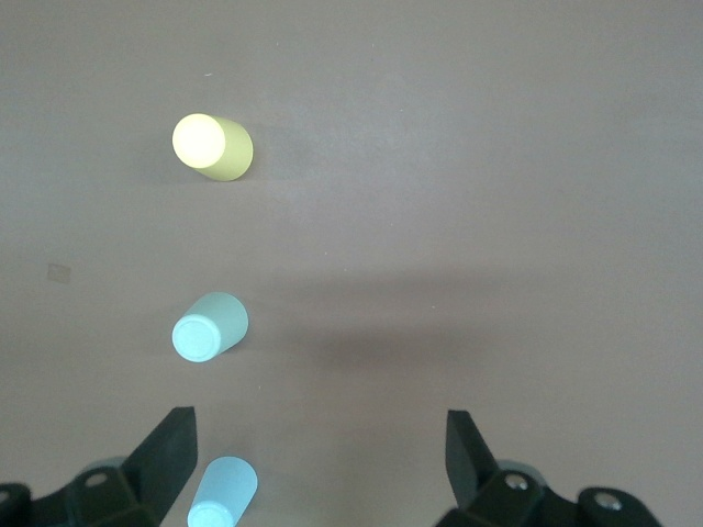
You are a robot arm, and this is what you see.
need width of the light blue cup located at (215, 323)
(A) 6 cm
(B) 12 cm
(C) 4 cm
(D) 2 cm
A

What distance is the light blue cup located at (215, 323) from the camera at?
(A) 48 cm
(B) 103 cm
A

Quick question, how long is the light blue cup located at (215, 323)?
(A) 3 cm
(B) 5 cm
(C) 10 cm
C

